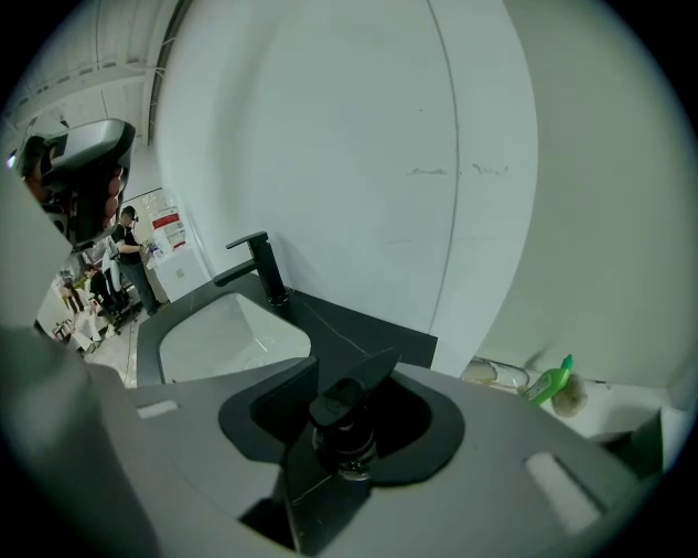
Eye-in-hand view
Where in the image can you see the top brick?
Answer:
I can't tell, because I don't see any top brick.
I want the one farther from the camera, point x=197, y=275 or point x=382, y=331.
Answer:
The farther one is point x=197, y=275.
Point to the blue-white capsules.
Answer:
The camera can't see the blue-white capsules from here.
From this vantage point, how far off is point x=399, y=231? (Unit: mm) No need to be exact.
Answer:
It's roughly 236 mm from the lens.
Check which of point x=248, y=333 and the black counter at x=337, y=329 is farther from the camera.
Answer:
Point x=248, y=333 is farther.
